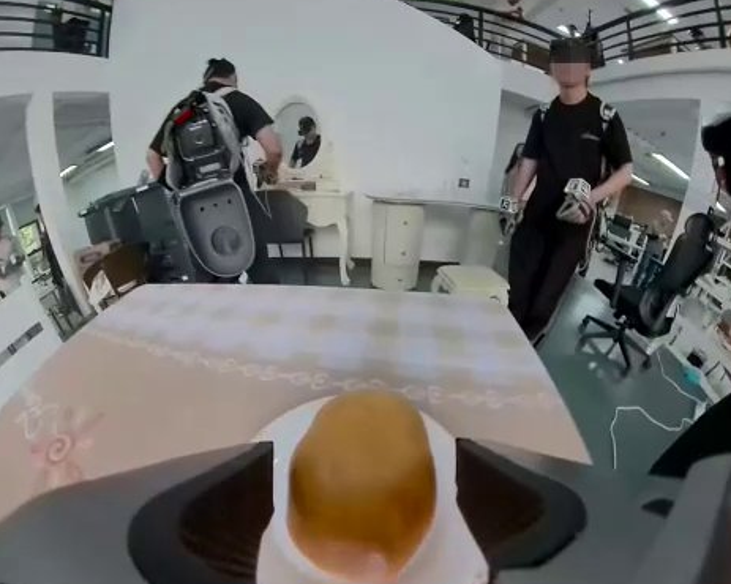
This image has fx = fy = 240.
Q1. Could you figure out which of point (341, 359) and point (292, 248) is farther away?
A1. Point (292, 248)

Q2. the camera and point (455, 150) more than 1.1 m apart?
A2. Yes

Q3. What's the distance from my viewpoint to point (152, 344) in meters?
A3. 0.240 m

